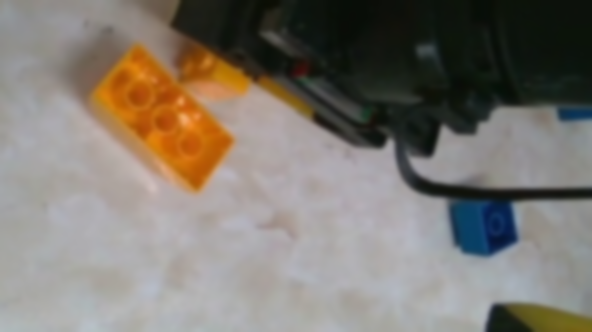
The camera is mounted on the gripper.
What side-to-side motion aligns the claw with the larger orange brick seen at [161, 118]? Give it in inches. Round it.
Left: 1 inch.

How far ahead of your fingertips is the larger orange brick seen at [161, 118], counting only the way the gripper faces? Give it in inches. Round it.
7 inches.

